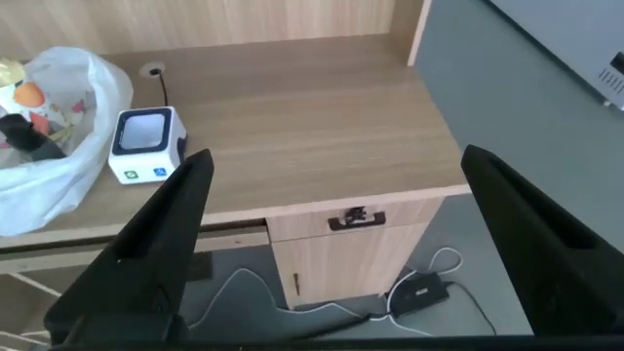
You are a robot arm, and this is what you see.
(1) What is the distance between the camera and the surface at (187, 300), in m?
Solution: 1.102m.
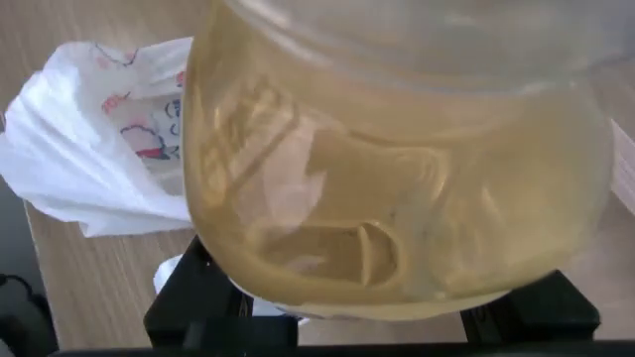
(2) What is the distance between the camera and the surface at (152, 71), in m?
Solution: 0.336m.
